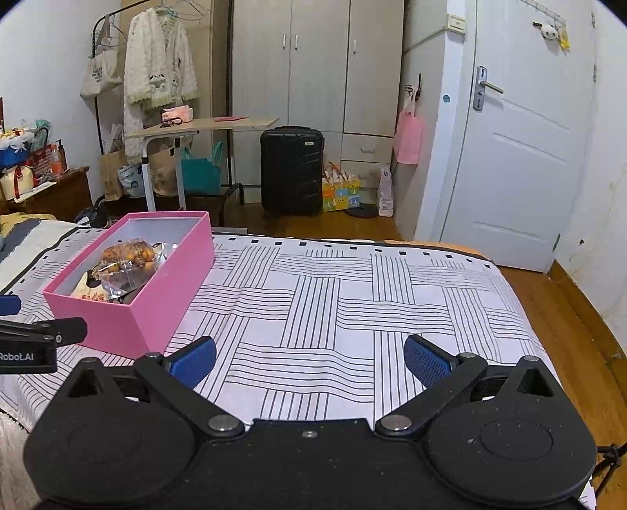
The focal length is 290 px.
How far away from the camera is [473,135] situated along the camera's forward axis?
110.0 centimetres

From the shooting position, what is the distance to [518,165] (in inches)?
44.24

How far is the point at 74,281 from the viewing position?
0.391 metres

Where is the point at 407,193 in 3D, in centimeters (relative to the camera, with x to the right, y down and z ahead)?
(56.7, -45.8, 157.3)

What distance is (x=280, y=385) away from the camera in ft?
1.144

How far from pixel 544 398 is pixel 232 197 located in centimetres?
206.4

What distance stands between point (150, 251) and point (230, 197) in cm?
167.8

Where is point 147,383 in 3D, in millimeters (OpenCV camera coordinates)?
(-47, 32, 71)

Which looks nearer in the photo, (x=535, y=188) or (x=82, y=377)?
(x=82, y=377)

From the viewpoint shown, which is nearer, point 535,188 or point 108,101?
point 535,188

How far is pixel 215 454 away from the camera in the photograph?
46 mm

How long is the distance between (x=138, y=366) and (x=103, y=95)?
7.322 feet

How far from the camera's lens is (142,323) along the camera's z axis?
328 mm

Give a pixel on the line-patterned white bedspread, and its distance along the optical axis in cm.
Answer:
(352, 298), 49.5 cm

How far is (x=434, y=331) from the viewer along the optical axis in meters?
0.426

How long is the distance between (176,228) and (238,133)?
1370 millimetres

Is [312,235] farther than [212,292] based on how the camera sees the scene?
Yes

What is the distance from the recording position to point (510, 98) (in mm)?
943
